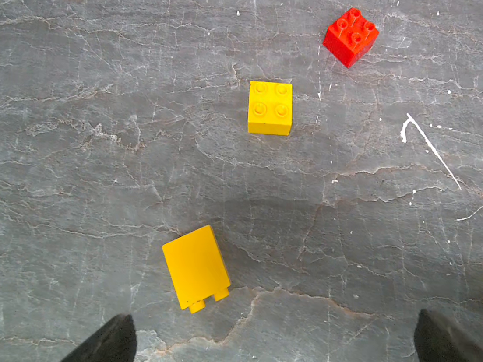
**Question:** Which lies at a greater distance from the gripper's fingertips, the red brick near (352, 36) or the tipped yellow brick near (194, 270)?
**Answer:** the red brick

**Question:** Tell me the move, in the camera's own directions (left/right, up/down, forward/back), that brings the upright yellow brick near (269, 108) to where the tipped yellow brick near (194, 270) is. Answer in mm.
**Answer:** left: 45 millimeters, down: 99 millimeters and back: 32 millimeters

